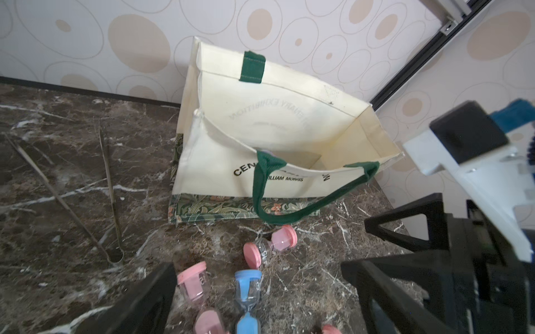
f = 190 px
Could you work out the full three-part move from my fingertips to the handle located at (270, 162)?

0.5 cm right, 0.6 cm up, 10.7 cm forward.

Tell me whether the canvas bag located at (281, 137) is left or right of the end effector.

Right.

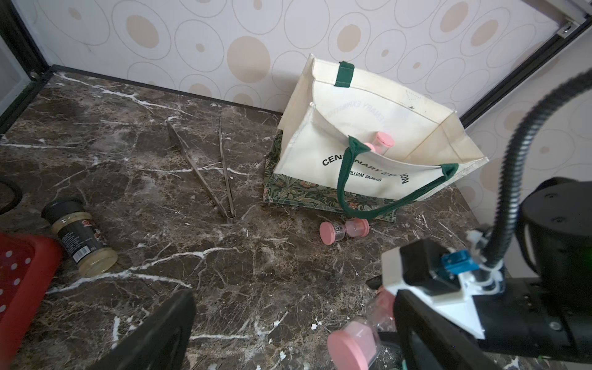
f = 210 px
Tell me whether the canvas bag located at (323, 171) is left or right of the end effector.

Right.

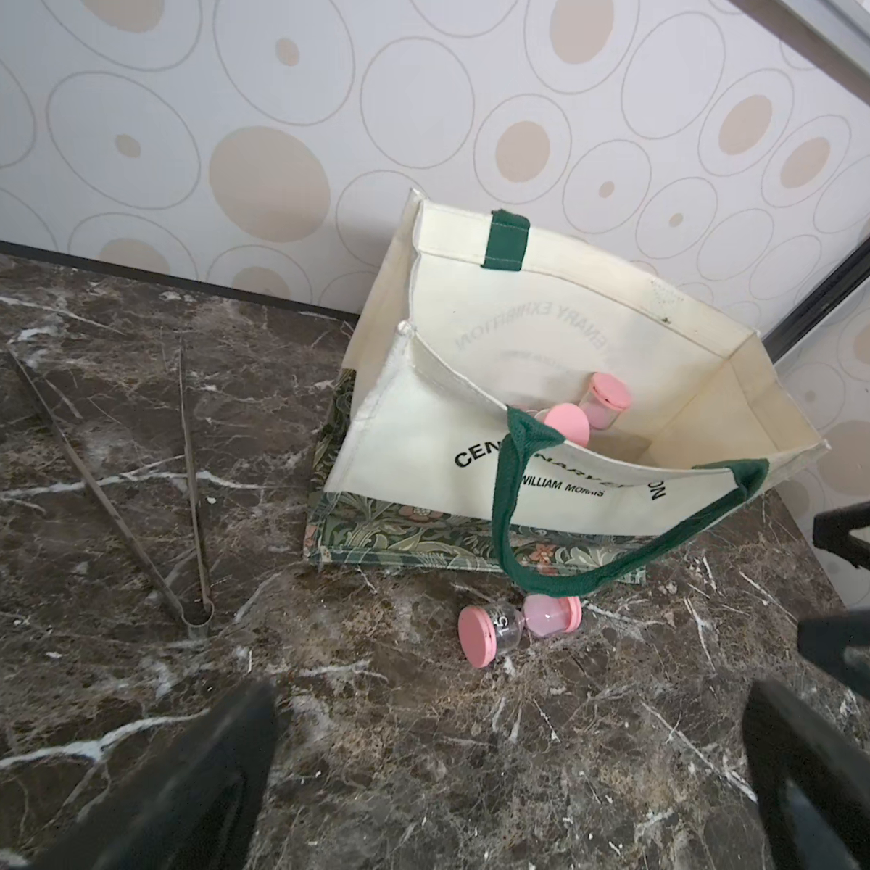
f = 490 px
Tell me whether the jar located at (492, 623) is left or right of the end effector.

Left.

